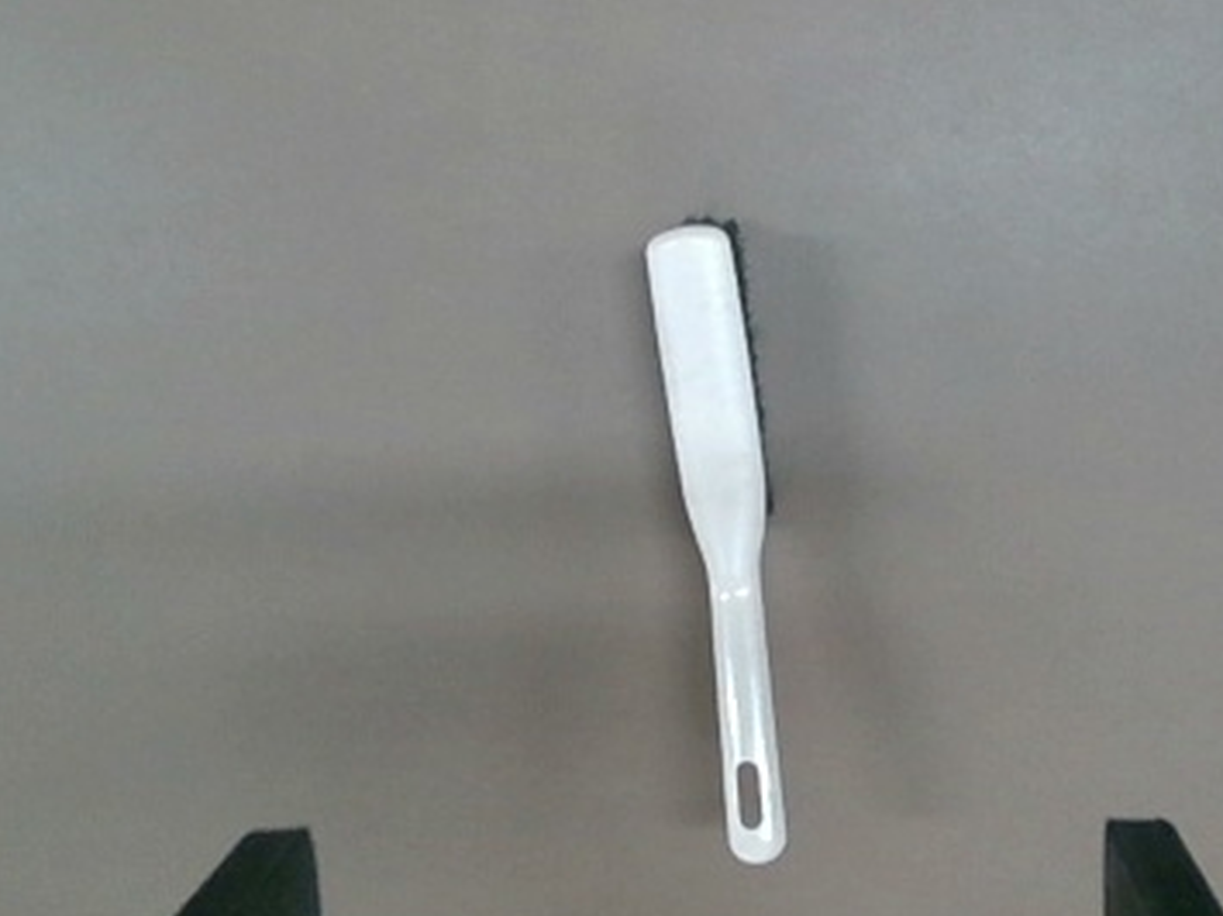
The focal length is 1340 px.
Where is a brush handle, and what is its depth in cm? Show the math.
Pixel: (735, 604)
Edges: (731, 581), (760, 862)
Size in pixels = sqrt((760 - 731)**2 + (862 - 581)**2) = 282 px
Real size ~ 12.6 cm
Depth = focal length * real size / size in pixels = 1340 * 12.6 / 282 = 59.9 cm
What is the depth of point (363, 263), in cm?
64.0
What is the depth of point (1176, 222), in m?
0.620
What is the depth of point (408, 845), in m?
0.661
